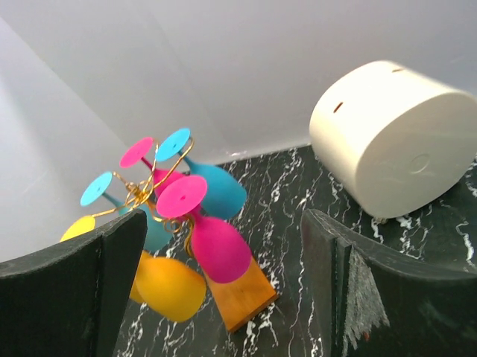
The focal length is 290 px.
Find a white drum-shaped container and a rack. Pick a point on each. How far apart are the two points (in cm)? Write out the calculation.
White drum-shaped container: at (395, 137), depth ≈ 42.9 cm
Rack: at (138, 195), depth ≈ 47.1 cm
Difference across the image ≈ 40.2 cm
Depth difference = 47.1 - 42.9 = 4.2 cm
Total distance = sqrt(difference across the image^2 + depth difference^2) = sqrt(40.2^2 + 4.2^2) = 40.4 cm
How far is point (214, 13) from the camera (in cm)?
69.2
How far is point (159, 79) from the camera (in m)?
0.867
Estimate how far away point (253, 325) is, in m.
0.572
